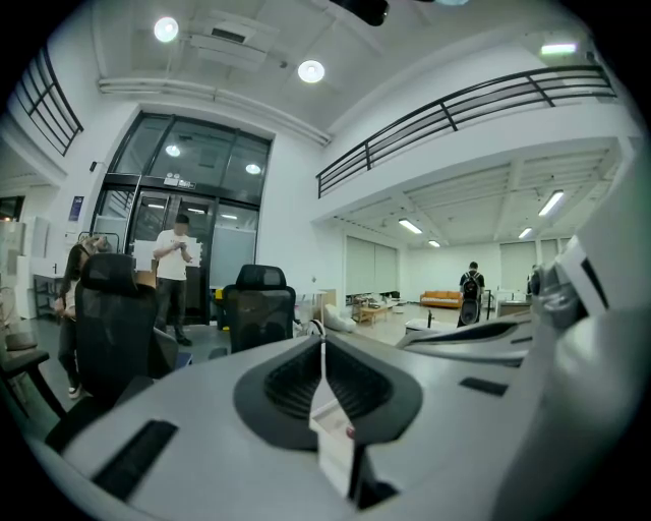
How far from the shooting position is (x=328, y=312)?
10.172 ft

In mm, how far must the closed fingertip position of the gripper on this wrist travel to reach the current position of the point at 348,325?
3219

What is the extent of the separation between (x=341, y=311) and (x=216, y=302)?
293.5 cm

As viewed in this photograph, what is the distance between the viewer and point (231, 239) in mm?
2711

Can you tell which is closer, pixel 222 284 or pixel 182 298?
pixel 182 298

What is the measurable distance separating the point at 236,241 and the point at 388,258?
5.222 metres

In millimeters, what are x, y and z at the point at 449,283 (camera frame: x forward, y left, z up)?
(5038, -4933, -886)

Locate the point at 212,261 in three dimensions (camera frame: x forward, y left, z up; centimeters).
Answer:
(247.7, 206.4, -0.1)

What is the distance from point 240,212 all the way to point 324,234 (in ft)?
6.506

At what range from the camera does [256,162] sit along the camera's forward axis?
9.956 feet

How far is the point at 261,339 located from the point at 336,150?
4.070 metres

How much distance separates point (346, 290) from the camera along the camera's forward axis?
14.143 ft

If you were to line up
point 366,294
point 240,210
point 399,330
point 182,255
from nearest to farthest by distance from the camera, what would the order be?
point 182,255, point 240,210, point 399,330, point 366,294

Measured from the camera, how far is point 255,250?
2949 millimetres

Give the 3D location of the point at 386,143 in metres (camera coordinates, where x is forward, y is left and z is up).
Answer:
(2.160, -1.070, 2.017)

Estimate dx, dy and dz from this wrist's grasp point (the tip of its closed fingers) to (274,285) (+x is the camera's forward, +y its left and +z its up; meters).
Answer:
(0.948, 0.362, -0.122)

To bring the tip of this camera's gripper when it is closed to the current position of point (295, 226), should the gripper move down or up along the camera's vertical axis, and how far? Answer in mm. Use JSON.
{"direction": "up", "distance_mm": 808}

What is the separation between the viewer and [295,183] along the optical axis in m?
3.289

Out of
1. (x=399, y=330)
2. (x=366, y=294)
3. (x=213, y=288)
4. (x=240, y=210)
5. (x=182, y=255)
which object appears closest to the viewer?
(x=182, y=255)

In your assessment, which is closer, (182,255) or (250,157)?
(182,255)

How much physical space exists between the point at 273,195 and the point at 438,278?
21.428 feet

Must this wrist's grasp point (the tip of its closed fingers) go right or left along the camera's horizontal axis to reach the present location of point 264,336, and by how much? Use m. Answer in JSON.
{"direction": "left", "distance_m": 0.399}

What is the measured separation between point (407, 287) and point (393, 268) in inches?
50.20

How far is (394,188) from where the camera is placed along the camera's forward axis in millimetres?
1962

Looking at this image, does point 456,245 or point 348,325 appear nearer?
point 348,325

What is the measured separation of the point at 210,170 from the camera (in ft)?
7.900

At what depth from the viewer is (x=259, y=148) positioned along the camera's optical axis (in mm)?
3062
